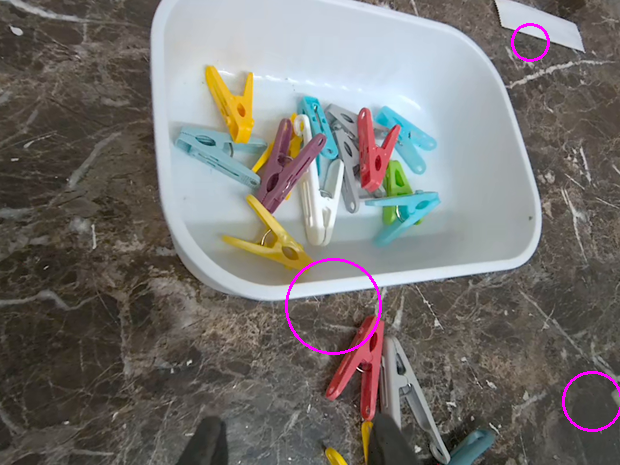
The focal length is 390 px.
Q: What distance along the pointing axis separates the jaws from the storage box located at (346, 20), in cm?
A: approximately 21 cm
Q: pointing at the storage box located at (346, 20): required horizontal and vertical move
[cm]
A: right by 3 cm / up by 8 cm
